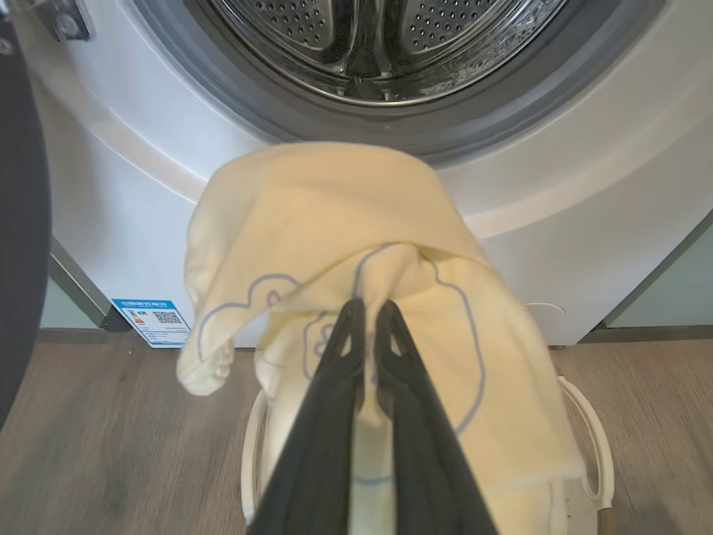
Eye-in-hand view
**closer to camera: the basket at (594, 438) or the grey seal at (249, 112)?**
the grey seal

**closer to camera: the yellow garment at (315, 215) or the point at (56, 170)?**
the yellow garment at (315, 215)

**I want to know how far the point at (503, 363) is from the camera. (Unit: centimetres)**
9.6 centimetres

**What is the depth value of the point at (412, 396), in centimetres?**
6.9 centimetres

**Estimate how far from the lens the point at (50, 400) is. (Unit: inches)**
19.7 inches

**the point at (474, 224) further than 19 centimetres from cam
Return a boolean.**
true

